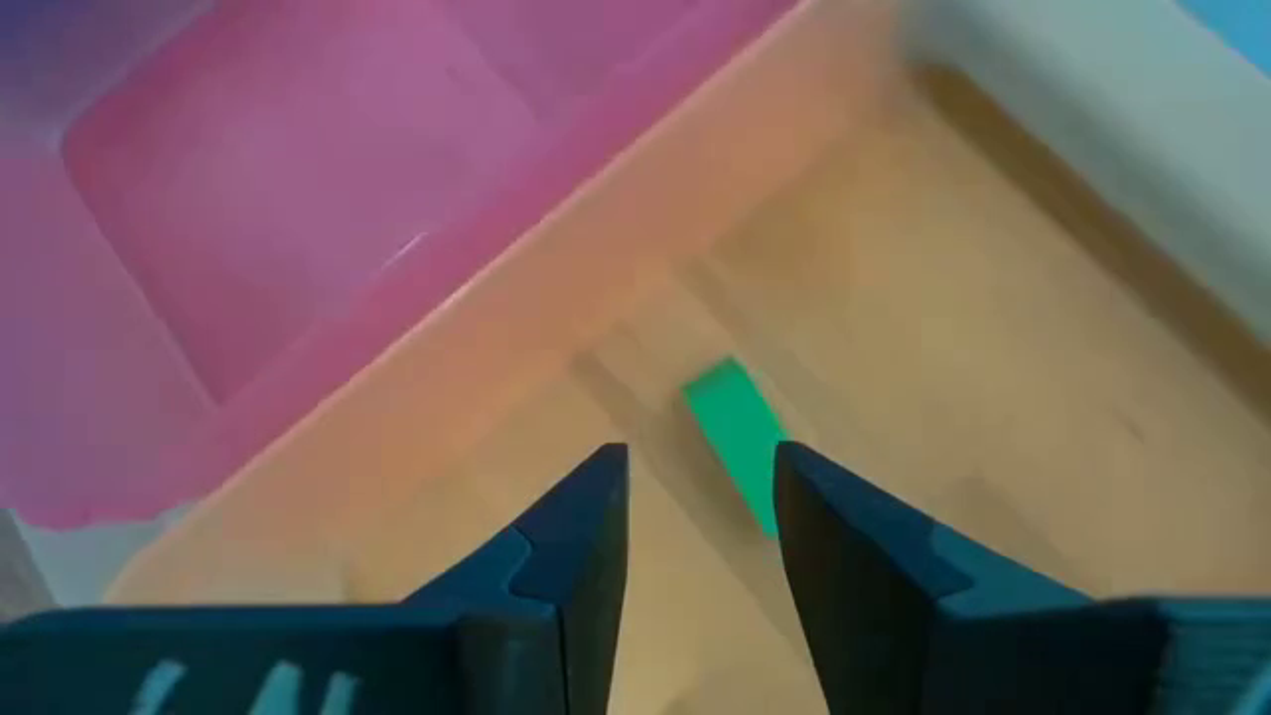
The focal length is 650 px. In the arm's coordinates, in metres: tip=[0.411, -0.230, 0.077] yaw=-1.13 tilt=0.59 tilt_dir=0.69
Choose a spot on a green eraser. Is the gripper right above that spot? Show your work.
Green eraser: pixel (733, 437)
Going straight down, the gripper lands at: (727, 480)
Gap right in the picture ≈ 0.002 m
Gap up in the picture ≈ 0.012 m
Picture right, in the arm's axes = (cos(yaw), sin(yaw)) = (cos(-1.13), sin(-1.13)) = (0.427, -0.904)
Picture up, in the arm's axes = (-sin(yaw), cos(yaw)) = (0.904, 0.427)
Move = gap right × picture right + gap up × picture up = 0.002 × (0.427, -0.904) + 0.012 × (0.904, 0.427) = (0.012, 0.003) m
Target = tip + move = (0.411, -0.230) + (0.012, 0.003) = (0.423, -0.227) m
Distance to move = √(0.012² + 0.003²) = 0.012 m
Lined up (within 0.02 m)? 0.012 < 0.02, so yes
